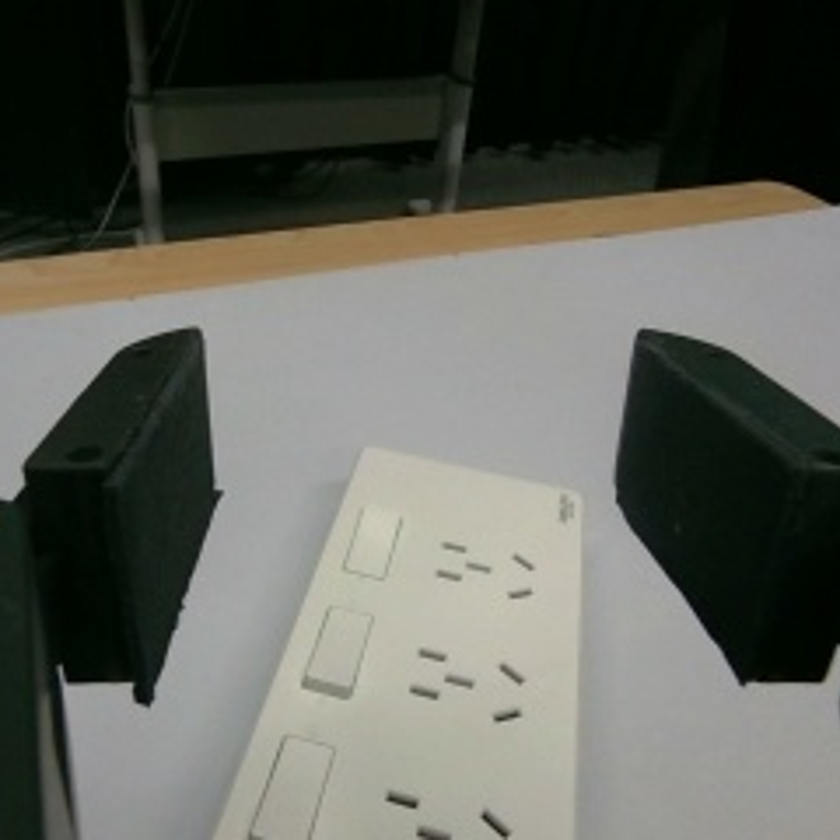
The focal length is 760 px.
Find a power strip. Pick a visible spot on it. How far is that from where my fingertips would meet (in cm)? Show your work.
Where the fingertips would meet: pixel (432, 434), depth ≈ 11.2 cm
Power strip: pixel (411, 743), depth ≈ 20.3 cm
Ahead = object depth − fingertip depth = 20.3 − 11.2 = 9.1 cm
Right of the fingertips ≈ 0.3 cm
Down from the fingertips ≈ 8.5 cm
Total distance = √(ahead² + right² + down²) = √(9.1² + 0.3² + 8.5²) = 12.5 cm
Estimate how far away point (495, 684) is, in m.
0.22
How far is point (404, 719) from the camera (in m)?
0.21
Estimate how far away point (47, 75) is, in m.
1.75
